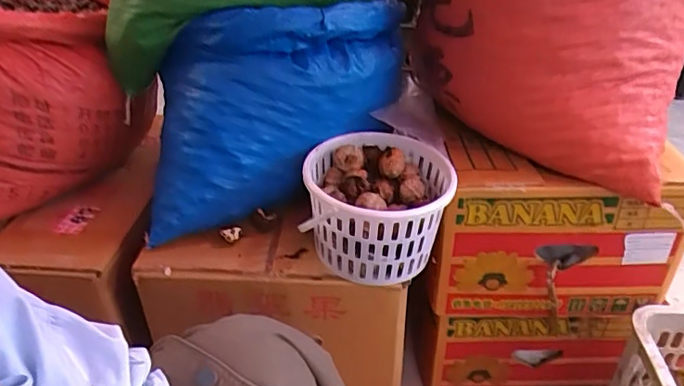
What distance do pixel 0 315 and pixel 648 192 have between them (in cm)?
60.4

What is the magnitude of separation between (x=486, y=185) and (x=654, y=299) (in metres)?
0.30

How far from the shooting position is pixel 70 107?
66.1 cm

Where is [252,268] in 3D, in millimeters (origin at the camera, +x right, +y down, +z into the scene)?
(-108, 92, 643)

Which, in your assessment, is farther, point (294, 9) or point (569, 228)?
point (569, 228)

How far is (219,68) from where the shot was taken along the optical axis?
0.61 meters

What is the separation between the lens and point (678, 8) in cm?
58.9

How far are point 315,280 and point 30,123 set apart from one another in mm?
399

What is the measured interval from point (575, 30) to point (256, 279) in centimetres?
45.0

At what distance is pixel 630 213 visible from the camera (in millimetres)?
641

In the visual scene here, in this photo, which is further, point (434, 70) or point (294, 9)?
point (434, 70)

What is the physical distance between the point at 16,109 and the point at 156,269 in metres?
0.26

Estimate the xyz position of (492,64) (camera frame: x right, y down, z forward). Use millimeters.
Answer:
(173, -147, 609)

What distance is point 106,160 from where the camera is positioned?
2.435 ft

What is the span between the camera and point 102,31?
0.66 metres

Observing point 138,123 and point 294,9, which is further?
point 138,123

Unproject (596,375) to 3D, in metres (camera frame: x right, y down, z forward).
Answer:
(0.397, 0.284, 0.828)

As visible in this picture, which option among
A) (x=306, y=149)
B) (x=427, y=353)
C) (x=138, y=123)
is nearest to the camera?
(x=306, y=149)

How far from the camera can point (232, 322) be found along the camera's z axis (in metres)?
0.42

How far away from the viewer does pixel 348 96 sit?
0.65m

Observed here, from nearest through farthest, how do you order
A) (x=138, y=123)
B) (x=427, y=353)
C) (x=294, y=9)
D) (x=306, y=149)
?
(x=294, y=9) < (x=306, y=149) < (x=138, y=123) < (x=427, y=353)

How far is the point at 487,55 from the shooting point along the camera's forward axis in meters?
0.61

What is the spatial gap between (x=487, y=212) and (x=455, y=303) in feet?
0.55
